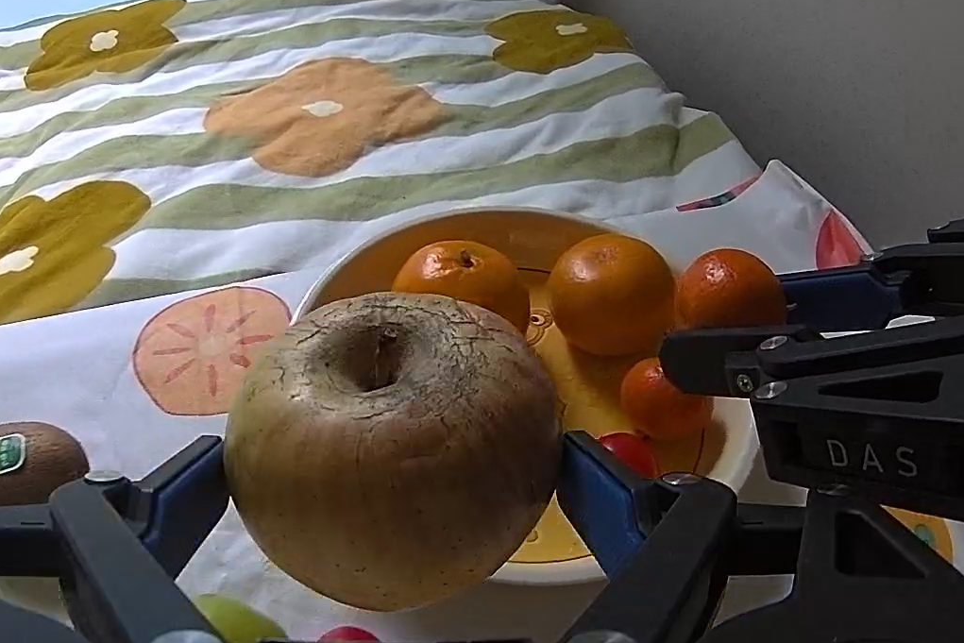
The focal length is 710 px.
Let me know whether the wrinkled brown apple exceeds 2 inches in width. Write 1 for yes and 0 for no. 1
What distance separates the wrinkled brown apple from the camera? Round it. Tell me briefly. Looks like 5 inches.
